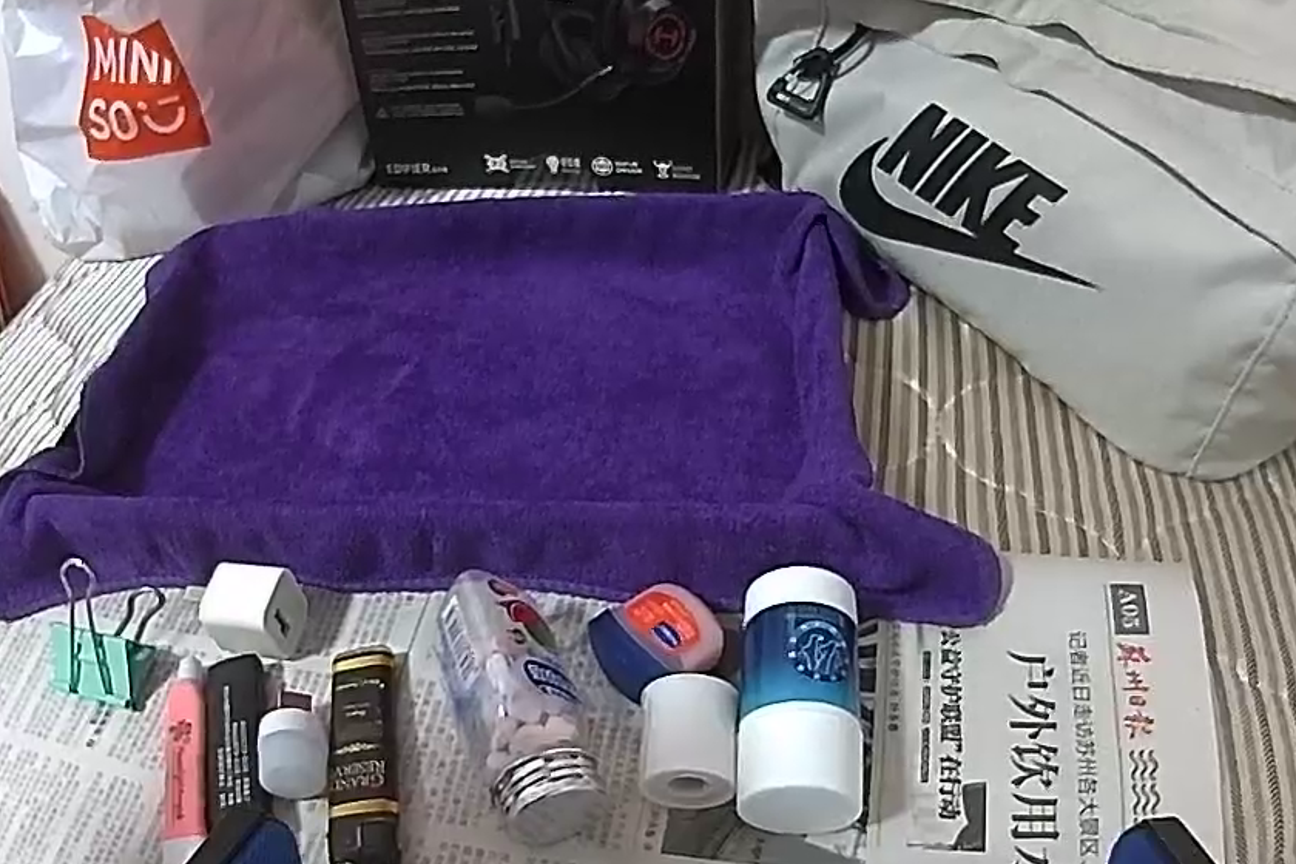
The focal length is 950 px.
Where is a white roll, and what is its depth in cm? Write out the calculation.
Pixel: (688, 713)
Edges: (687, 808), (690, 675)
Size in the image = √((690 - 687)² + (808 - 675)²) = 133 px
Actual size ≈ 3.9 cm
Distance from the camera = focal length · actual size / size in the image = 950 · 3.9 / 133 = 27.9 cm
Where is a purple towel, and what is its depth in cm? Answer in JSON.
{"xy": [604, 394], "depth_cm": 39.3}
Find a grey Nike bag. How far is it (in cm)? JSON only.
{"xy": [1127, 136], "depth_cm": 30.7}
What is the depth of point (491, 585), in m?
0.29
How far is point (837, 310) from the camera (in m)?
0.38
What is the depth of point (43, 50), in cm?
39.5
